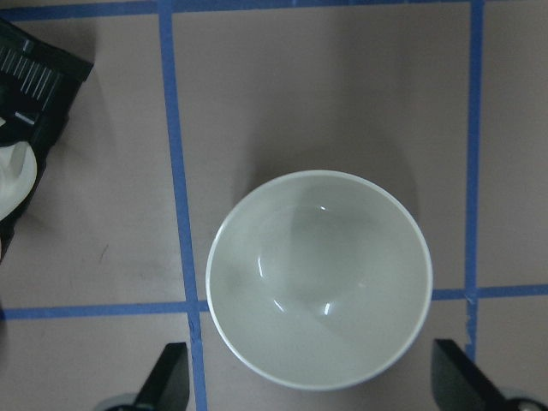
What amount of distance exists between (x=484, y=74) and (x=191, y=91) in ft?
0.667

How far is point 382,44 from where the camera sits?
10.62 inches

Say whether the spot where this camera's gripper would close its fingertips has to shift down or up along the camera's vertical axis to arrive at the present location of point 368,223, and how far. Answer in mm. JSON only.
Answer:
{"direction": "up", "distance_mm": 44}

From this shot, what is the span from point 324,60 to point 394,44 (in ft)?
0.160

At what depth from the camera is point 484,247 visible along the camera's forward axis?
297mm

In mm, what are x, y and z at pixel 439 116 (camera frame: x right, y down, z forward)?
(114, -63, 279)

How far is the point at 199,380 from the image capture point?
31.8 cm

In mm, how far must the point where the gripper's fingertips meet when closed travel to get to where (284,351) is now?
136

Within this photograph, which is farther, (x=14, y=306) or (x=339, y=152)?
(x=14, y=306)

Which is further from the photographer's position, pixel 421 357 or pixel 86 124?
pixel 421 357

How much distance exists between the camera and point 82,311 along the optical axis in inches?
12.02

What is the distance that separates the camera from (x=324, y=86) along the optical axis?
0.275 m

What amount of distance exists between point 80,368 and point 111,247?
4.11 inches

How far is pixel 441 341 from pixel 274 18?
0.732ft

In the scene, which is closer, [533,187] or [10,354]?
[533,187]

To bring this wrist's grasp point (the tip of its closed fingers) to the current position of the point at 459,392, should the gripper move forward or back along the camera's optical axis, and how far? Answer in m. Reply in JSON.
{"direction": "back", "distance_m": 0.039}

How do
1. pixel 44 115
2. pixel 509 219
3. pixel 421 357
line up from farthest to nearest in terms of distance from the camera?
pixel 421 357 → pixel 509 219 → pixel 44 115

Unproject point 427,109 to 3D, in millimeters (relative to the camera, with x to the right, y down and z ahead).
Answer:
(105, -67, 278)

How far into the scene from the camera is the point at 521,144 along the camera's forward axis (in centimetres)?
28.3

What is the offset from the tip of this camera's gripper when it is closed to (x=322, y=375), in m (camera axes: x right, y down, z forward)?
(0.020, 0.064, 0.122)

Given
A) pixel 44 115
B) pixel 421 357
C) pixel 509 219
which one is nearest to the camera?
pixel 44 115

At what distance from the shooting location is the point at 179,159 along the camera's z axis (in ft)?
0.930

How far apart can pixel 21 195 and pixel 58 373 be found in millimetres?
148

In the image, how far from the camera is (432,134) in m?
0.281

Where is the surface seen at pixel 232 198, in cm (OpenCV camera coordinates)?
(-3.3, -0.5, 28.9)

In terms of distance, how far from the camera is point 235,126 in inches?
11.00

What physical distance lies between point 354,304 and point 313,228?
2.63 inches
